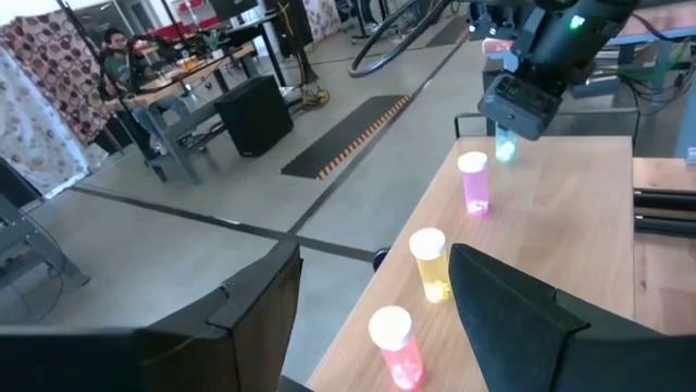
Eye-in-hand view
The lateral move that lines the hand up with the yellow bottle @ (426, 241) is 47 millimeters right.
Relative to where the gripper currently aims, the pale pink bottle @ (393, 337) lies 15 millimeters right and 94 millimeters down.
To be level with the yellow bottle @ (426, 241), the gripper must still advance 141 millimeters.
Measured along the approach axis, the fingertips are short of the pale pink bottle @ (393, 337) by 72 millimeters.
